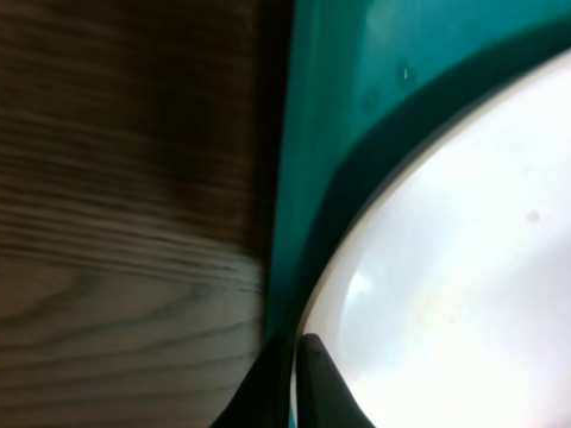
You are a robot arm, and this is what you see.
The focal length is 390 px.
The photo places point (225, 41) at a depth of 3in.
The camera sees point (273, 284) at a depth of 4in.
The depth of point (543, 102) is 3in.
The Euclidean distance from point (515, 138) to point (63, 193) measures 4in.
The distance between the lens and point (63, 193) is 4in.
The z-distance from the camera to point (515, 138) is 3in.
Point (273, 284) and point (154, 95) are 2in apart.
